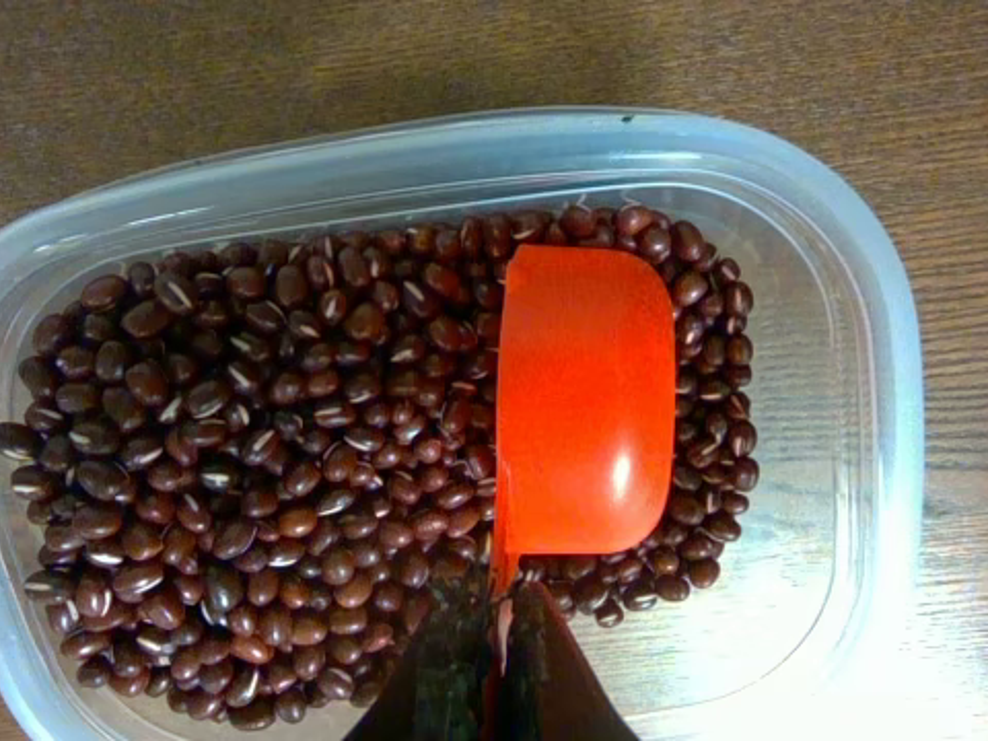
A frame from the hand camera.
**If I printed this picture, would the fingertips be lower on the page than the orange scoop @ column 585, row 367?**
yes

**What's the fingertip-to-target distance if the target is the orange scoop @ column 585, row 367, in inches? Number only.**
1.6

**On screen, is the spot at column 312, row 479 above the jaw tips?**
yes

